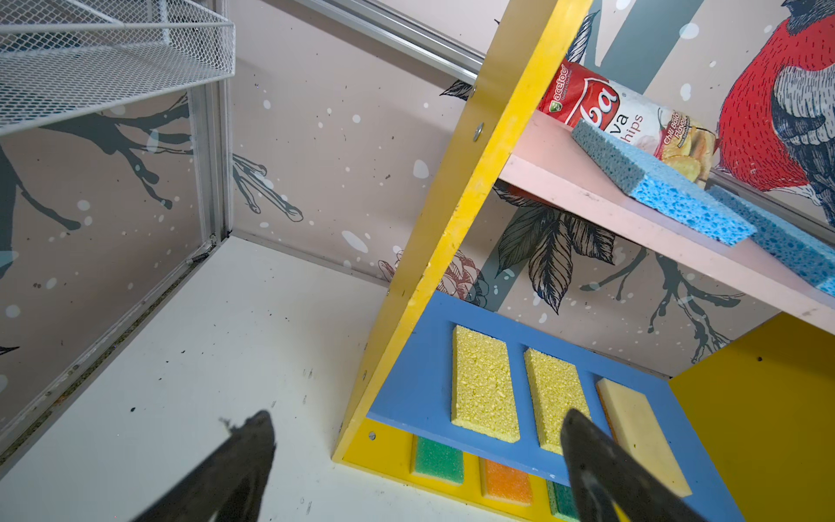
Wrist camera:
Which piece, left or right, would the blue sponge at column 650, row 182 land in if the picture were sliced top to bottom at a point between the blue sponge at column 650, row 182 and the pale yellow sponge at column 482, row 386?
right

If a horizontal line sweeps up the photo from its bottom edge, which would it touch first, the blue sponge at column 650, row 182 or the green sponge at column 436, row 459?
the green sponge

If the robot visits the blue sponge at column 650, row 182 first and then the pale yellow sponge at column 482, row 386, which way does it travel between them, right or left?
left

